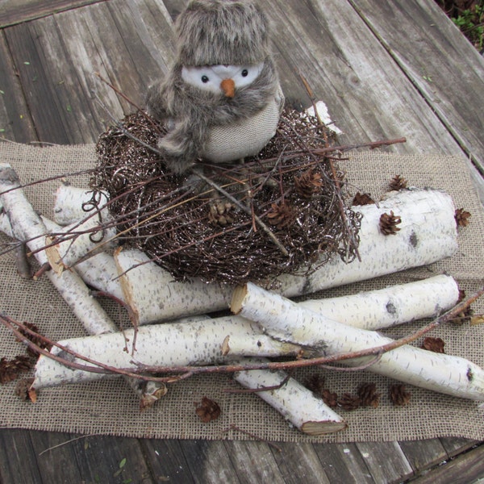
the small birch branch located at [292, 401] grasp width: 3 centimetres
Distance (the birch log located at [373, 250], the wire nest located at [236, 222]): 17 centimetres
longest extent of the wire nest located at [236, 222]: 24 centimetres
